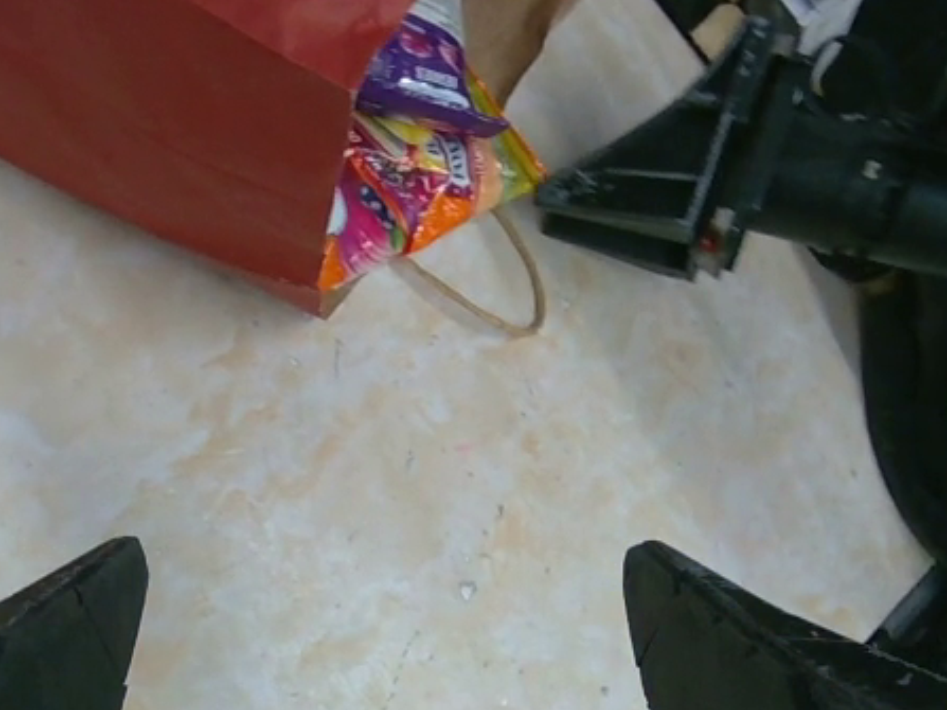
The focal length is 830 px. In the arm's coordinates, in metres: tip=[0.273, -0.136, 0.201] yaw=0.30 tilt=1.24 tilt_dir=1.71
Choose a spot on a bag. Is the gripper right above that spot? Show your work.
Bag: pixel (172, 85)
Going straight down, the gripper lands at: (178, 653)
Gap right in the picture ~ -0.042 m
Gap up in the picture ~ 0.117 m
Picture right, in the arm's axes = (cos(yaw), sin(yaw)) = (cos(0.30), sin(0.30)) = (0.955, 0.296)
Picture up, in the arm's axes = (-sin(yaw), cos(yaw)) = (-0.296, 0.955)
Move = gap right * picture right + gap up * picture up = -0.042 * (0.955, 0.296) + 0.117 * (-0.296, 0.955) = (-0.075, 0.099) m
New position = tip + move = (0.273, -0.136) + (-0.075, 0.099) = (0.198, -0.037) m
Length of the move = sqrt((-0.075)**2 + 0.099**2) = 0.124 m
Lined up (within 0.02 m)? 0.124 >= 0.02, so no
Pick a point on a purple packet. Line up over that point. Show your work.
Purple packet: pixel (418, 73)
Going straight down, the gripper lands at: (178, 653)
Gap right in the picture ~ 0.072 m
Gap up in the picture ~ 0.250 m
Picture right, in the arm's axes = (cos(yaw), sin(yaw)) = (cos(0.30), sin(0.30)) = (0.955, 0.296)
Picture up, in the arm's axes = (-sin(yaw), cos(yaw)) = (-0.296, 0.955)
Move = gap right * picture right + gap up * picture up = 0.072 * (0.955, 0.296) + 0.250 * (-0.296, 0.955) = (-0.005, 0.260) m
New position = tip + move = (0.273, -0.136) + (-0.005, 0.260) = (0.268, 0.124) m
Length of the move = sqrt((-0.005)**2 + 0.260**2) = 0.260 m
Already lined up (within 0.02 m)? 0.260 >= 0.02, so no
